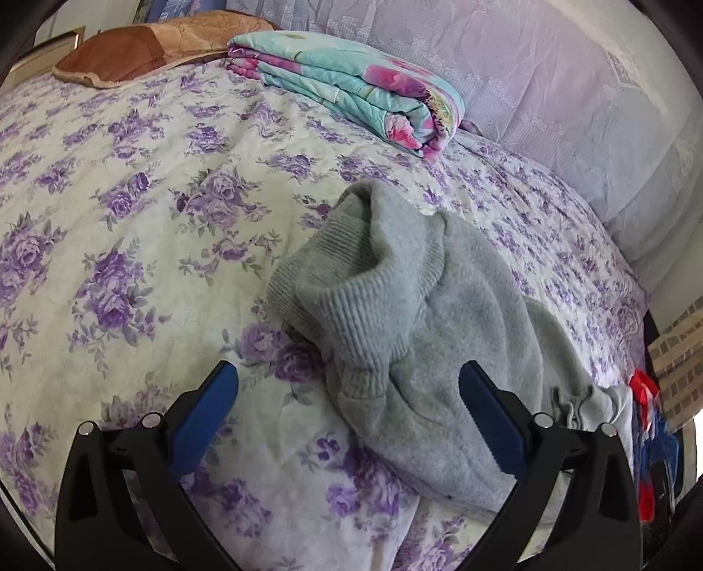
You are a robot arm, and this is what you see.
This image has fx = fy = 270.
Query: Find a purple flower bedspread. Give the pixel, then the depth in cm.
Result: (132,220), 12 centimeters
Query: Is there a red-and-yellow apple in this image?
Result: no
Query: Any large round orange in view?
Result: no
